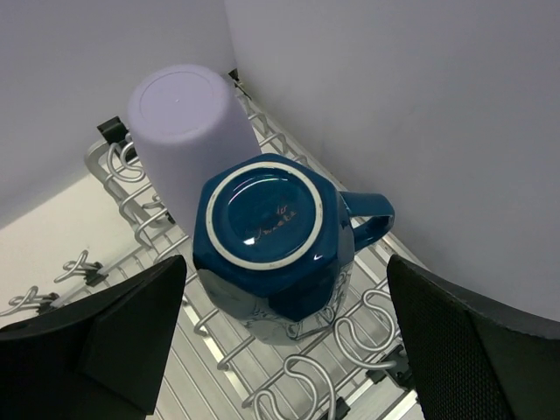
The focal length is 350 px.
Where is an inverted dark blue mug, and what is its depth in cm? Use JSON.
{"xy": [271, 232], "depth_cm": 13.5}
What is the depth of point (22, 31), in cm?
40.2
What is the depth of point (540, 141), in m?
0.267
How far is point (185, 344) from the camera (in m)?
0.451
